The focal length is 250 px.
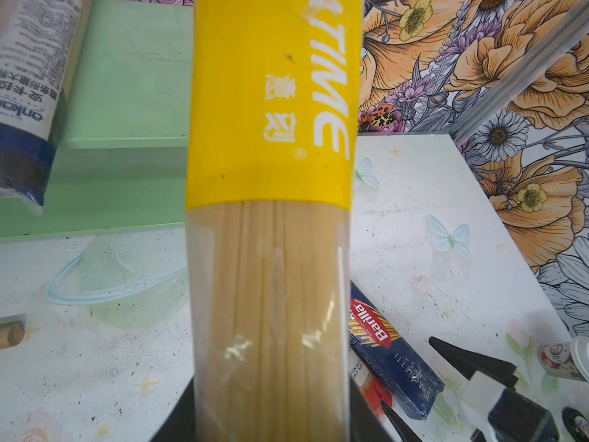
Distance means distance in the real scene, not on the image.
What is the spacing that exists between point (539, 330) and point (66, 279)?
2.860 ft

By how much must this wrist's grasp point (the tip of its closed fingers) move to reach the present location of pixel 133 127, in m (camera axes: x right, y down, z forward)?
(-0.124, -0.120, 0.096)

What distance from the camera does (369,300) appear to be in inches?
18.97

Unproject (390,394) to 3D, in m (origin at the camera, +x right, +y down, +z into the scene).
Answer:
(0.147, 0.251, 0.411)

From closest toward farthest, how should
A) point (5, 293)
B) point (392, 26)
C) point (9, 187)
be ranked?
point (9, 187), point (5, 293), point (392, 26)

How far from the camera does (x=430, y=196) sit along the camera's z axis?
63.4 centimetres

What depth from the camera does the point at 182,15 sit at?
270mm

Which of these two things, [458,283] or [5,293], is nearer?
[5,293]

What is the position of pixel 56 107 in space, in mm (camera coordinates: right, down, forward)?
(-178, -79, 166)

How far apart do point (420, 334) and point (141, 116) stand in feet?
1.74

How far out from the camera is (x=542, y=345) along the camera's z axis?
534mm

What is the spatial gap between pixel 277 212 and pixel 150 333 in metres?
0.41

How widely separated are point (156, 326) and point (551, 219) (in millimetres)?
851

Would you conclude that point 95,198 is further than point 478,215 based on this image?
No

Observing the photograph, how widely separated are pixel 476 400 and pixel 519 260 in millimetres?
539

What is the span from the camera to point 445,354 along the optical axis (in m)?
0.33

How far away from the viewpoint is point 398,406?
0.42 metres

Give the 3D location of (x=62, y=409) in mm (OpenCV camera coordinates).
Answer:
(-308, 233, 308)

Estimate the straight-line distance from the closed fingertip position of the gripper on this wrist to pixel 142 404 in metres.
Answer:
0.36

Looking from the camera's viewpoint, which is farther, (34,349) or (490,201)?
(490,201)

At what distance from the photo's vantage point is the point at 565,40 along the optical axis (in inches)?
21.96

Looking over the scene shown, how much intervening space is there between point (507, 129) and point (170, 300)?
34.19 inches

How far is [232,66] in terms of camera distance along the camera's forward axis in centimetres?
7.6

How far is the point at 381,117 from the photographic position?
67.1cm

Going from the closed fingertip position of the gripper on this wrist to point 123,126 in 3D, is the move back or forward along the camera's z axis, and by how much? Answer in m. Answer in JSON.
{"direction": "forward", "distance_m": 0.095}

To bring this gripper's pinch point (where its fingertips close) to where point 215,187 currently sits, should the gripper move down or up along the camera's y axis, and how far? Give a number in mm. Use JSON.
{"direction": "up", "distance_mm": 57}

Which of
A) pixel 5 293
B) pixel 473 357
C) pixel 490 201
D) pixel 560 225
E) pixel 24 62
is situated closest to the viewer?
pixel 24 62
